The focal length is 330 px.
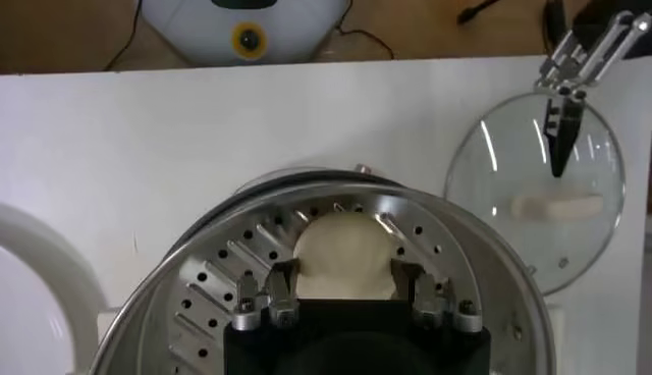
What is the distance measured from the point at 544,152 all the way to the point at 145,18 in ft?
2.957

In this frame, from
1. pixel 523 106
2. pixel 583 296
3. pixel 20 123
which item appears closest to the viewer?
pixel 20 123

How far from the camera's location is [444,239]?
27.7cm

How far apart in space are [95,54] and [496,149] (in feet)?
3.273

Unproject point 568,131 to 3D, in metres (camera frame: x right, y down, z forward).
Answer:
(0.170, -0.041, 0.235)

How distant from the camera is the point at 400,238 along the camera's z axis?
0.893 feet

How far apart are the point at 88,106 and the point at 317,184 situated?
291 mm

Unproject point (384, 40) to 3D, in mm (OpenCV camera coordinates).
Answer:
(174, -473, 1058)

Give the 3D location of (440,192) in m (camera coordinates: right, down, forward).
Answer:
(0.144, 0.004, 0.435)

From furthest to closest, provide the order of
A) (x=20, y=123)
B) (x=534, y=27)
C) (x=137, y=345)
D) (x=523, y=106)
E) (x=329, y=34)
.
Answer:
(x=534, y=27) > (x=329, y=34) > (x=523, y=106) > (x=20, y=123) > (x=137, y=345)

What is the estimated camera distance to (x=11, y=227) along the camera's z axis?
344 millimetres

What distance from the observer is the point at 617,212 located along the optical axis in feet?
1.608

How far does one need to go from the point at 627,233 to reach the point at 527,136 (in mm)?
237

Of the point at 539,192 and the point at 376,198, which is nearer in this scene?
the point at 376,198

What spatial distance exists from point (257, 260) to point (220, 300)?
1.59 inches

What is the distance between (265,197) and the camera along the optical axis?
0.191 meters

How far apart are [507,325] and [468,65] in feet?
1.030

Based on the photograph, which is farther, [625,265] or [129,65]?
[129,65]

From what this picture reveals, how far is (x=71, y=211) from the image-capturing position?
35.3 cm

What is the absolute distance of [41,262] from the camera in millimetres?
352

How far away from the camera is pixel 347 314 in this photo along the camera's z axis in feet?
0.499

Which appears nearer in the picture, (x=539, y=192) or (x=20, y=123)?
(x=20, y=123)

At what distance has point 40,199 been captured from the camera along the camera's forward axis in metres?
0.346
